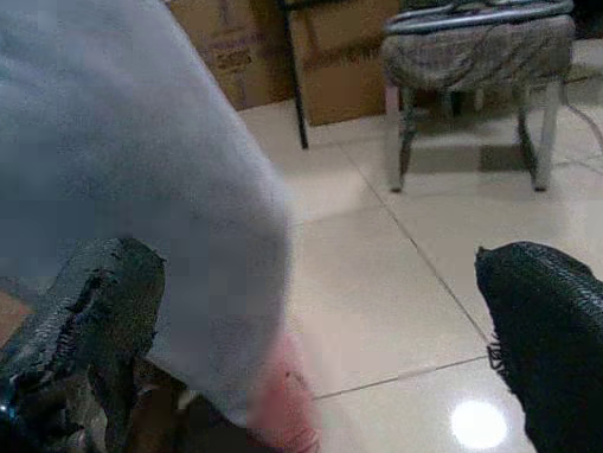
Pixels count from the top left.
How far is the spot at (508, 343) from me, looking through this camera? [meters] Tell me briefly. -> The depth is 0.091 m.
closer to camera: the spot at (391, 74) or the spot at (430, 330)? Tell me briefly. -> Closer: the spot at (430, 330)
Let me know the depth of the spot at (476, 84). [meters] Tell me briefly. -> Approximately 1.064 m.
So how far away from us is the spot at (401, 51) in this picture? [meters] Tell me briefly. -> It's 1.070 m away.
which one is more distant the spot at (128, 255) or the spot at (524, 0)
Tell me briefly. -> That's the spot at (524, 0).
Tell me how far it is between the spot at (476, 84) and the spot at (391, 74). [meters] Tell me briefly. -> It comes to 0.187 m.
